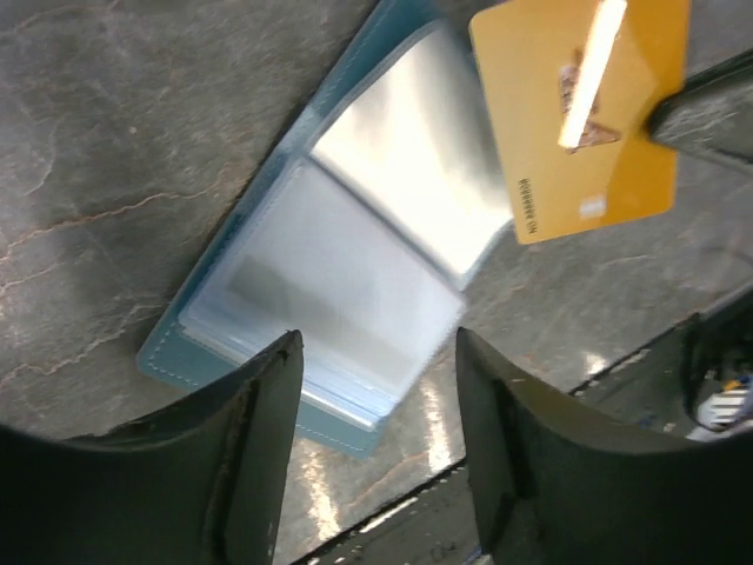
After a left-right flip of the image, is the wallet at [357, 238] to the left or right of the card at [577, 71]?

Right

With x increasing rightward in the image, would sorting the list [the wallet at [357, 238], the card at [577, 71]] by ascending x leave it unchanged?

Yes

